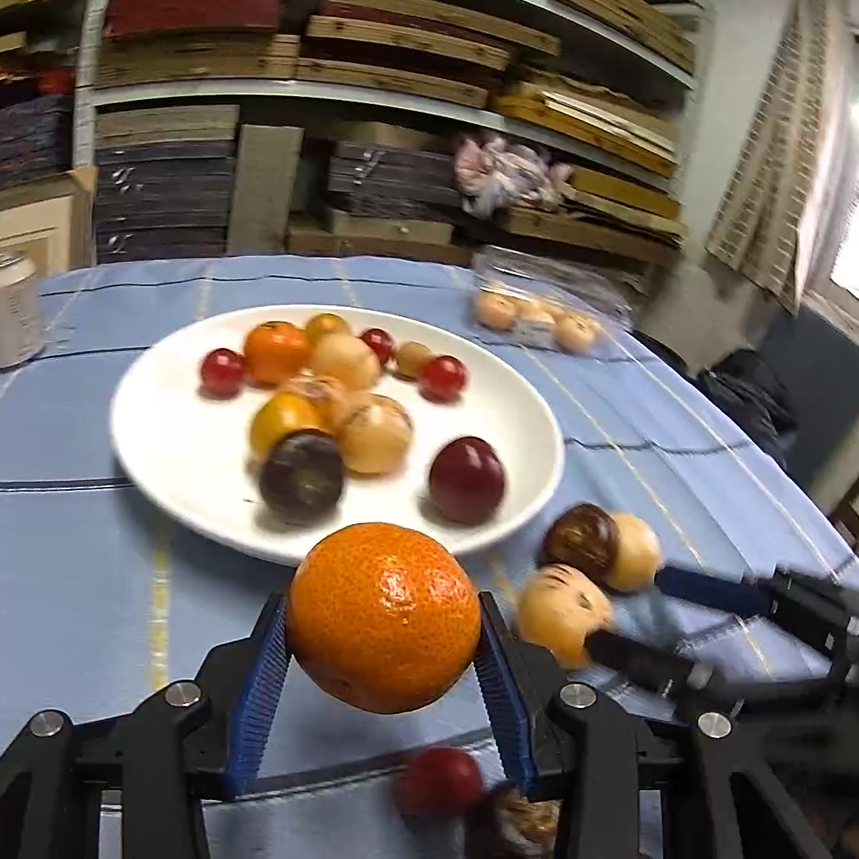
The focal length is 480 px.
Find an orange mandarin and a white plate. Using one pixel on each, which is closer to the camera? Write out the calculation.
Orange mandarin: at (384, 626), depth ≈ 9.8 cm
White plate: at (148, 421), depth ≈ 23.8 cm
Depths: 9.8 < 23.8
Closer: orange mandarin
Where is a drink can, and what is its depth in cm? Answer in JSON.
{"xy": [8, 312], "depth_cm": 27.2}
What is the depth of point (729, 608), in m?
0.167
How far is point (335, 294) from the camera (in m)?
0.482
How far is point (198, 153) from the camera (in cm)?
97.0
